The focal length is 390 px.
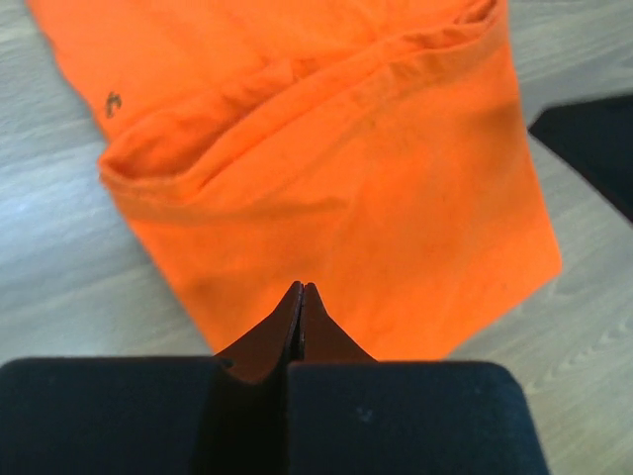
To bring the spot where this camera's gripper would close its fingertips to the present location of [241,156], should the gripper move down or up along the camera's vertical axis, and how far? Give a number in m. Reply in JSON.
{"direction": "up", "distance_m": 0.052}

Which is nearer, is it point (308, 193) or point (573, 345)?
point (308, 193)

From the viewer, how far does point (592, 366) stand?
0.321m

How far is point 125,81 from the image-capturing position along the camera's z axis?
0.510 feet

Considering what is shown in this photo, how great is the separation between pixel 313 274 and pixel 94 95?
12.5 cm

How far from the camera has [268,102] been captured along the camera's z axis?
155 mm

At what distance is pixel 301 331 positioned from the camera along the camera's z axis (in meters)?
0.096

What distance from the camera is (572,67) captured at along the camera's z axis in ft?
0.836

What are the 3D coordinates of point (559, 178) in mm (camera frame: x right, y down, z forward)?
(168, -44, 268)

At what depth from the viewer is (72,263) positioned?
168 mm

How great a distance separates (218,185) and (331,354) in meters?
0.090

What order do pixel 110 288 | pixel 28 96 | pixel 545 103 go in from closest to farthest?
1. pixel 28 96
2. pixel 110 288
3. pixel 545 103

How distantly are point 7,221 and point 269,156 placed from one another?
11.1 centimetres

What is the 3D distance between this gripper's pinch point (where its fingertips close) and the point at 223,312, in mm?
57

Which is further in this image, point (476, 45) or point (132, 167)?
point (476, 45)

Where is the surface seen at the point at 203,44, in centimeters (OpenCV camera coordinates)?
(-4.9, -8.5, 16.4)

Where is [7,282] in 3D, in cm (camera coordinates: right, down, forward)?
(-13.1, 1.7, 16.0)

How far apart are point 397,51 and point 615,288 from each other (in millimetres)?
277

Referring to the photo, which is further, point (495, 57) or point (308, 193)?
point (495, 57)

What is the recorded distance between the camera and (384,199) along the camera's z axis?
8.32 inches

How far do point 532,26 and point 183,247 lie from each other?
0.245m

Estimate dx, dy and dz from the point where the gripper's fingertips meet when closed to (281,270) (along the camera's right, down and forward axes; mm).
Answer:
(-13, -5, 46)

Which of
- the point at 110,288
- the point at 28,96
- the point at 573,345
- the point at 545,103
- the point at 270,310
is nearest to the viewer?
the point at 28,96

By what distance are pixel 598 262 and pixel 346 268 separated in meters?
0.223

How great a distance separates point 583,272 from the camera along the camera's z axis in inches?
11.62

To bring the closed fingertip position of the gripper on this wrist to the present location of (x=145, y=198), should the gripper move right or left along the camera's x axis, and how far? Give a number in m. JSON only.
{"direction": "left", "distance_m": 0.057}

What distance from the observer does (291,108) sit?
0.160m
